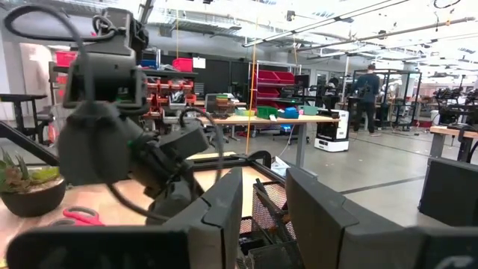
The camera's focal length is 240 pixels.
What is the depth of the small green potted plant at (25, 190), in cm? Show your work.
Actual span ≈ 8.7 cm
Edges: (18, 215), (33, 169)
Span in pixels = √((33 − 18)² + (215 − 169)²) = 48 px
Distance from the camera = focal length × actual span ÷ span in pixels = 240 × 8.7 ÷ 48 = 43.5 cm
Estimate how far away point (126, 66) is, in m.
0.290
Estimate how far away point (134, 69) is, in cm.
29.7
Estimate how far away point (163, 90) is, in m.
2.218
